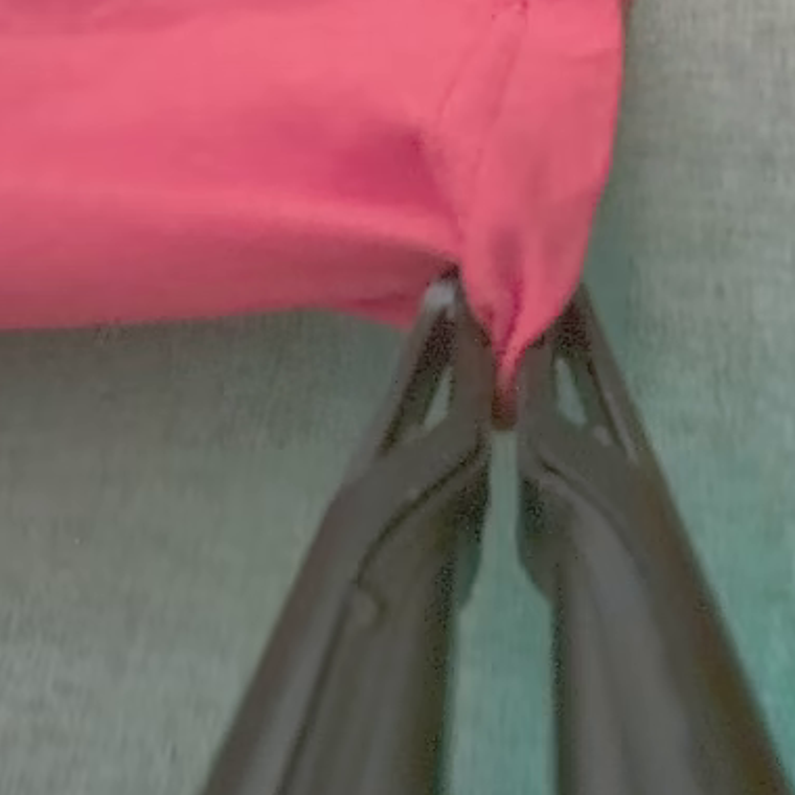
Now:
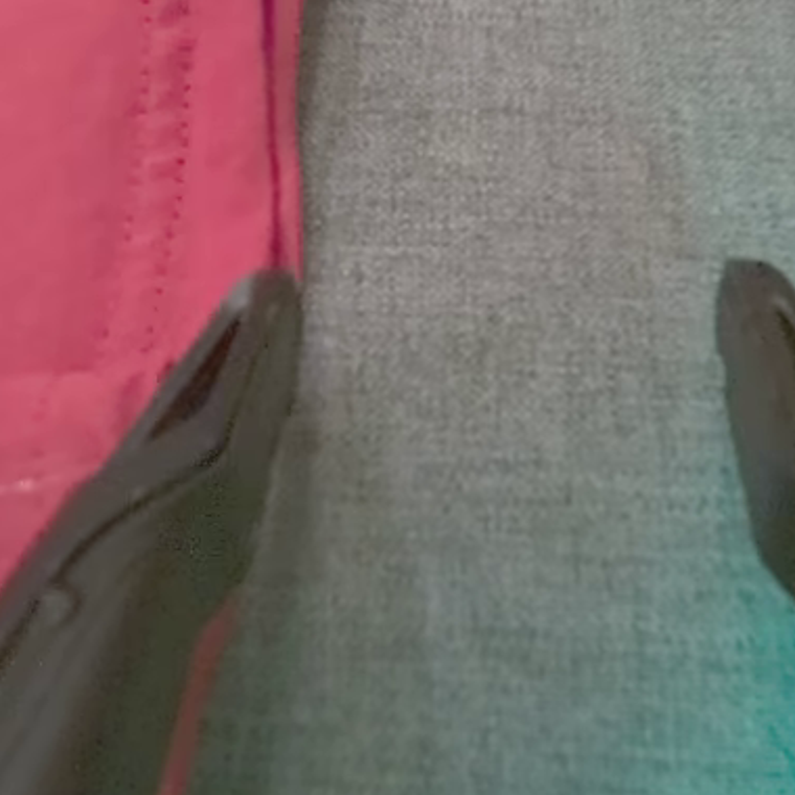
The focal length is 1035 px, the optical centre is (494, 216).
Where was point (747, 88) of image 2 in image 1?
out of view
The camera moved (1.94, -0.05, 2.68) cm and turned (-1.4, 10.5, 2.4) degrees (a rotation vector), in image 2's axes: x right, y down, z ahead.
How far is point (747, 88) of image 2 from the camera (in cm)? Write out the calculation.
Same point in image 1: out of view, so can't triangulate
Depth by eye ~ 12.5 cm
